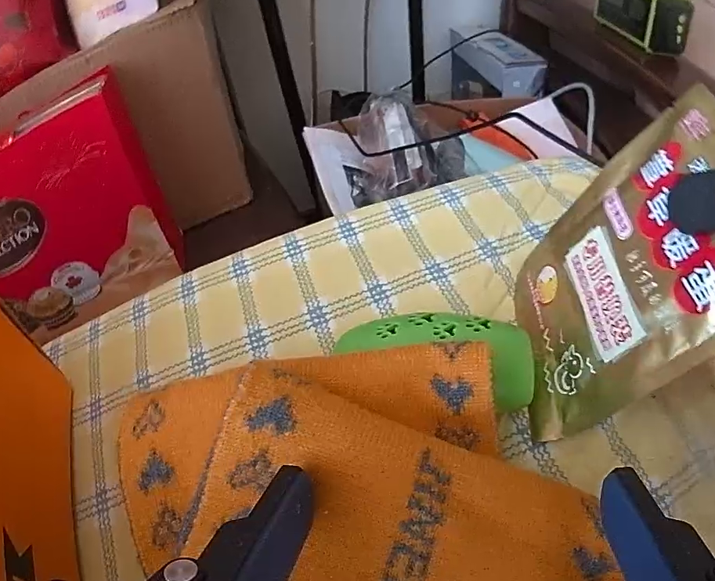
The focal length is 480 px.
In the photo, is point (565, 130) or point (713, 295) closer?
point (713, 295)

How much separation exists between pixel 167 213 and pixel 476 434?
0.47m

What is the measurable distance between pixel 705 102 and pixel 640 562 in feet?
0.47

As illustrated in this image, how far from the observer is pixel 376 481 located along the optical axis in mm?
122

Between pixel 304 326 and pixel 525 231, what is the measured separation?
0.392ft

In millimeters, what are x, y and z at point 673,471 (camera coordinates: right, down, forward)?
(114, 66, 141)

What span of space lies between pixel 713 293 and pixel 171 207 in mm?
554

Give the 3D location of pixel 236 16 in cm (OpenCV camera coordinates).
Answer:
(-21.3, -43.7, 66.9)

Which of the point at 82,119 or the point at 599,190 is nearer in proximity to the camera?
the point at 599,190

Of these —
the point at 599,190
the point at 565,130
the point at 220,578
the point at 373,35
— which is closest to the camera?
the point at 220,578

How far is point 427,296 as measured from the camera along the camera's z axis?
216 millimetres

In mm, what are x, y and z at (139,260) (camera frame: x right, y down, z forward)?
(-230, -36, 471)

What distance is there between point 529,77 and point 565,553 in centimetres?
71.4

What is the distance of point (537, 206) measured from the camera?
0.25 meters

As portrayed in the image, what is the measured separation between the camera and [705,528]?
0.12 metres

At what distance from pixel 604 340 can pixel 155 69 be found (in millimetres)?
478

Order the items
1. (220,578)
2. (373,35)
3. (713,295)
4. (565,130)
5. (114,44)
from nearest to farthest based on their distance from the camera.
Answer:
(220,578)
(713,295)
(114,44)
(565,130)
(373,35)

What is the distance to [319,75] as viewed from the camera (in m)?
0.83

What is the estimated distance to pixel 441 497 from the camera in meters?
0.12

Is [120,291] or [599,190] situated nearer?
[599,190]

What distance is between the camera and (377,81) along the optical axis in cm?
85.9

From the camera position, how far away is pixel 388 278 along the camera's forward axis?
0.23m

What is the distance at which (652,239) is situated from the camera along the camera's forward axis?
131 millimetres
